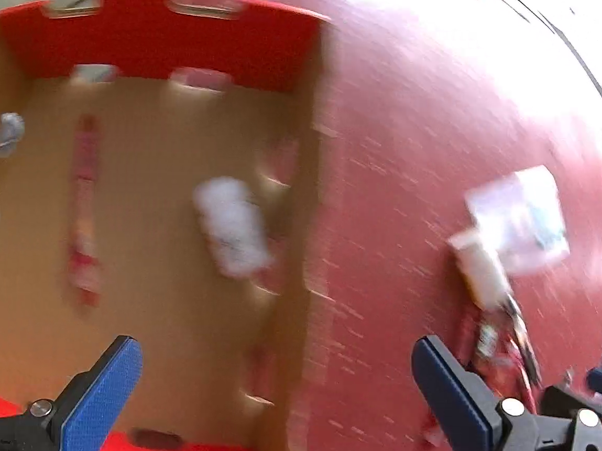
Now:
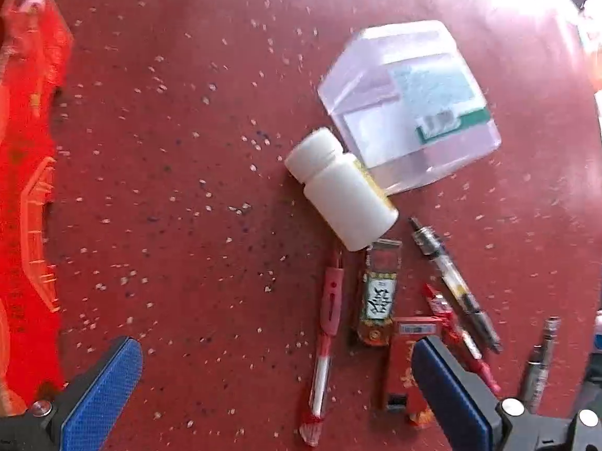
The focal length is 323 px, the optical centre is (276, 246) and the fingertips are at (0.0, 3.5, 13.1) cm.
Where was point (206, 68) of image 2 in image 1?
[406, 163]
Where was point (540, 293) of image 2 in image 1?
[565, 349]
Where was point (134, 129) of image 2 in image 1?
[361, 196]
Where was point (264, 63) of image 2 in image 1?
[440, 169]
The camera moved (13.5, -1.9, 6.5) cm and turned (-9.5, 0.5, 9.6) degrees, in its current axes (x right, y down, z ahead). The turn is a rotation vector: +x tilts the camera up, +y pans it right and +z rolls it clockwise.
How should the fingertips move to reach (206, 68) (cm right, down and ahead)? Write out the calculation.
Match in image 1: (406, 163)
Lens distortion: too large to triangulate
Estimated depth ≈ 17.2 cm
Right of the camera ≈ -4.3 cm
Down from the camera ≈ -10.8 cm
From the fingertips = (right, down, depth) − fingertips = (-4.3, -10.8, 17.2) − (0.0, 3.5, 13.1) = (-4.3, -14.3, 4.1) cm
Between the fingers? no
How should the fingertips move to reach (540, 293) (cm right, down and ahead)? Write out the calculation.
Match in image 1: (565, 349)
Lens distortion: too large to triangulate
Estimated depth ≈ 21.5 cm
Right of the camera ≈ 23.6 cm
Down from the camera ≈ 4.2 cm
From the fingertips = (right, down, depth) − fingertips = (23.6, 4.2, 21.5) − (0.0, 3.5, 13.1) = (23.6, 0.7, 8.4) cm
Between the fingers? no
